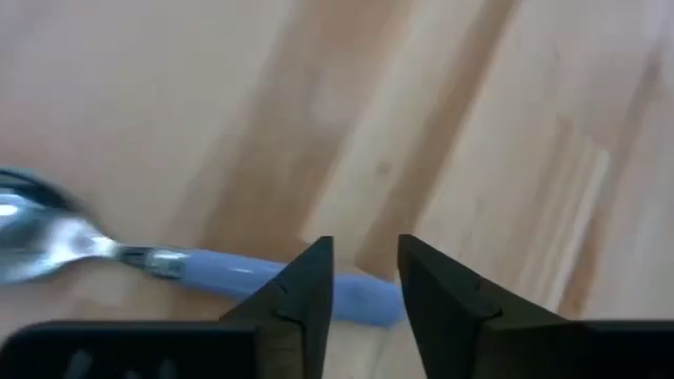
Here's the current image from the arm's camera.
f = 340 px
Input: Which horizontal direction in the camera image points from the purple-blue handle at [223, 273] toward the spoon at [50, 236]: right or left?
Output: Left.
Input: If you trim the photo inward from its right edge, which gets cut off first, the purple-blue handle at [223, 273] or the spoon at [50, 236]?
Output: The purple-blue handle.
